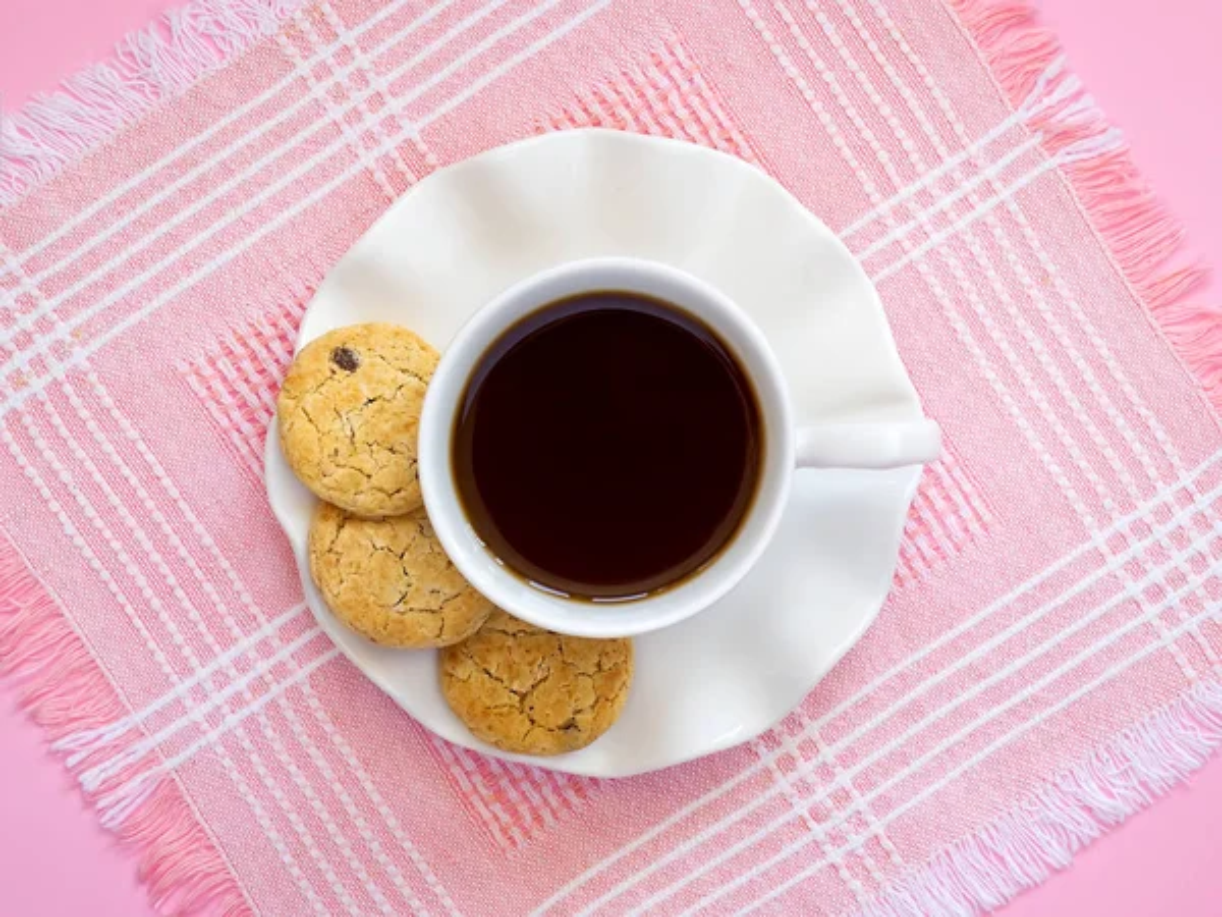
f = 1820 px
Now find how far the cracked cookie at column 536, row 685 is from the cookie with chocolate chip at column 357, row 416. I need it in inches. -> 3.1 inches
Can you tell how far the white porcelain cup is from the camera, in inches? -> 15.7 inches
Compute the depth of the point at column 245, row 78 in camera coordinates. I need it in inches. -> 18.3 inches
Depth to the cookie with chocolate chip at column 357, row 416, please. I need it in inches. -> 16.5 inches
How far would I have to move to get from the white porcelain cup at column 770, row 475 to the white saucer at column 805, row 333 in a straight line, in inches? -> 1.7 inches
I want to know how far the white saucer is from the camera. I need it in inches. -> 16.8 inches
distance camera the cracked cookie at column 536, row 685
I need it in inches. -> 17.2 inches
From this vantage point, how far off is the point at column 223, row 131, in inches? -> 18.3 inches
